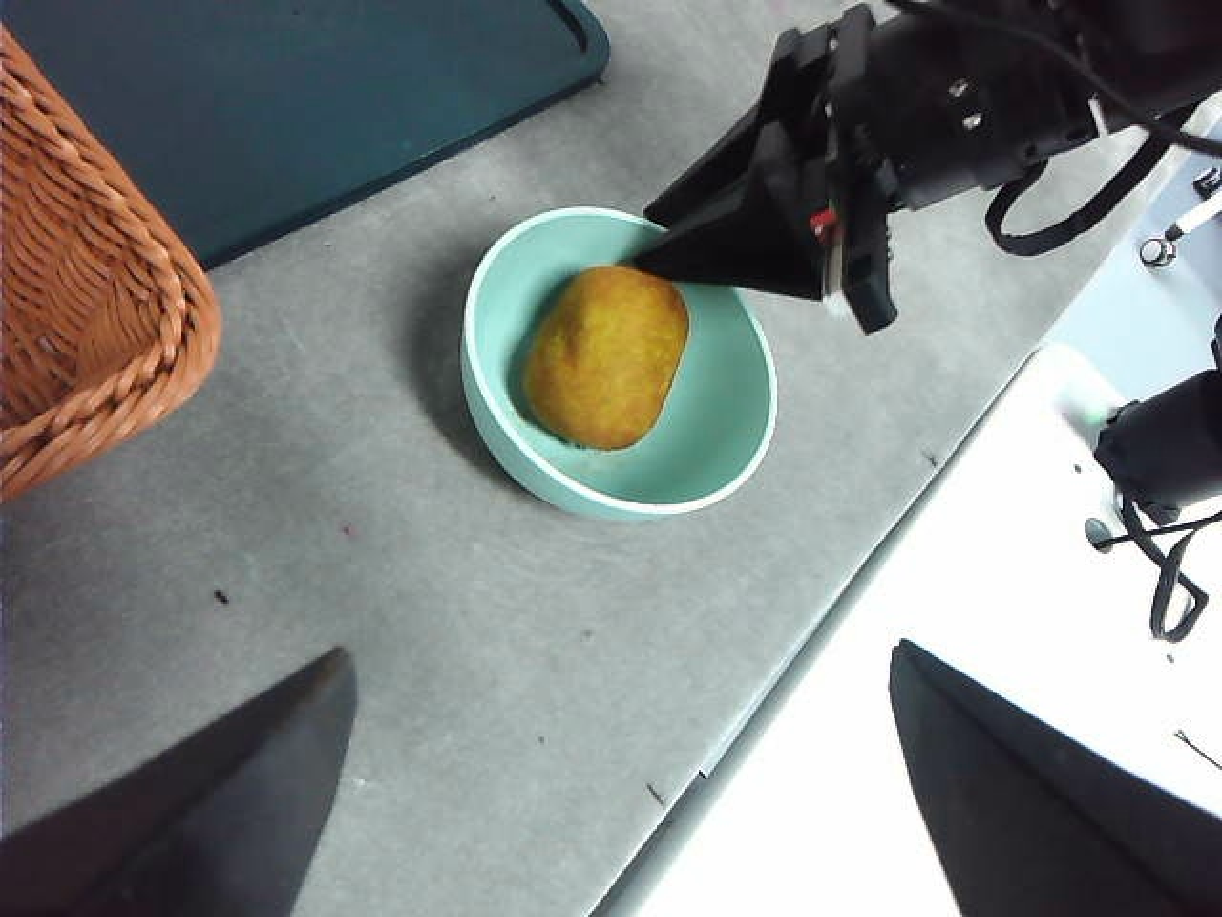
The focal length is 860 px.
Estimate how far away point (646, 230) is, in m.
0.332
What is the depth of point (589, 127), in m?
0.415
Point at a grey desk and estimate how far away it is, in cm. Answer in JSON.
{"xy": [380, 612], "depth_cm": 28.9}
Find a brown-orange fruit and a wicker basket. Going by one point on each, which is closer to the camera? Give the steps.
Brown-orange fruit: at (606, 354), depth: about 31.4 cm
Wicker basket: at (79, 285), depth: about 25.2 cm
Depths: 25.2 < 31.4
Answer: wicker basket
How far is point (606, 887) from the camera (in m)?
0.287
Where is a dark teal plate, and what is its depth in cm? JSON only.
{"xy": [289, 98], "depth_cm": 34.5}
